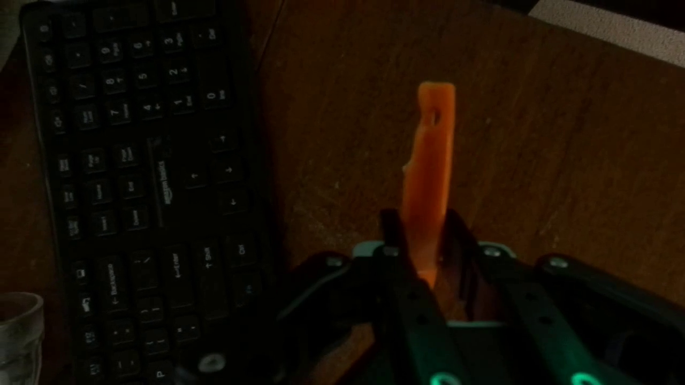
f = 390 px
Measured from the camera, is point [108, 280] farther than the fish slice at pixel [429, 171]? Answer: yes
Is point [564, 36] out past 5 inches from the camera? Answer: yes
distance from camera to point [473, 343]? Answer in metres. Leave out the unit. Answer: 0.090
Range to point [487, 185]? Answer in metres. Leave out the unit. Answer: 0.243
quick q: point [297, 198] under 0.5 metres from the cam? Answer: yes
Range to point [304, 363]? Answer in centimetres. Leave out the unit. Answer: 10.3
